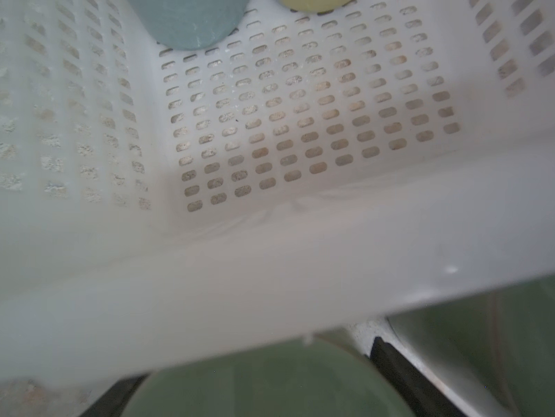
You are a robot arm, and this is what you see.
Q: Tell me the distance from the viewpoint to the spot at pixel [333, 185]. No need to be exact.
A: 5 inches from the camera.
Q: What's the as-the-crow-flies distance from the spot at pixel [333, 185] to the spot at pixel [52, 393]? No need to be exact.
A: They're about 8 inches apart.
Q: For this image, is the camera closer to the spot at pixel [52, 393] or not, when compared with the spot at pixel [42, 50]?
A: nope
